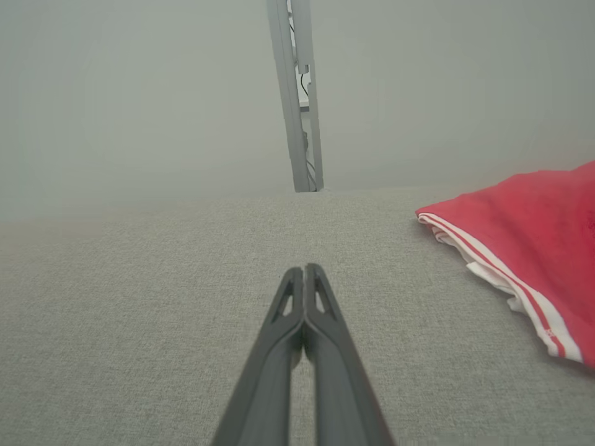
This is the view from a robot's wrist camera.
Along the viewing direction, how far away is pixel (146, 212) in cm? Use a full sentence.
The range from the camera to pixel (146, 212) is 42.4 cm.
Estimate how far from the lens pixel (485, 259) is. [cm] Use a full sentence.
Pixel (485, 259) is at a depth of 22.9 cm.
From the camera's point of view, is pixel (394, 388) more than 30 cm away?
Nope
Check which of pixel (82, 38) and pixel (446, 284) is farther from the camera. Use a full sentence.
Between pixel (82, 38) and pixel (446, 284), the one lying at greater depth is pixel (82, 38).
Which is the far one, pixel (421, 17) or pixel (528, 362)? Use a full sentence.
Ranking pixel (421, 17) and pixel (528, 362) by depth, the farther comes out as pixel (421, 17).
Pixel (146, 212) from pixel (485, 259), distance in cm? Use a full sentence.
Pixel (485, 259) lies at a distance from pixel (146, 212) of about 40.6 cm.
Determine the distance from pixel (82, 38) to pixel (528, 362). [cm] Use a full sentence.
Pixel (528, 362) lies at a distance from pixel (82, 38) of about 81.5 cm.
